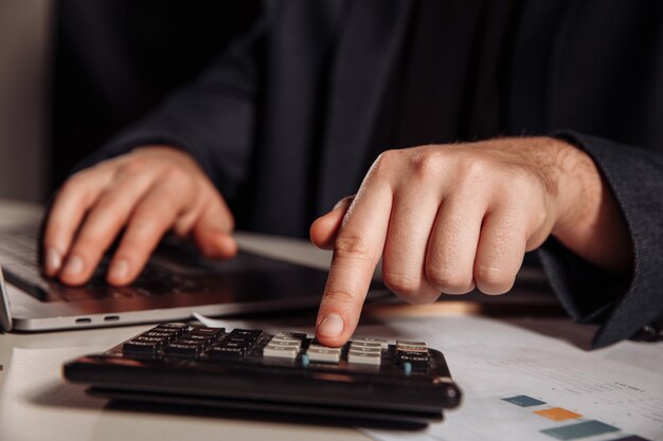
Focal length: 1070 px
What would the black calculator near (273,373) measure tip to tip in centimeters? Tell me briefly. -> 18.0 cm.
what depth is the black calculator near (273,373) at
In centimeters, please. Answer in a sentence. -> It's 49.3 cm away.
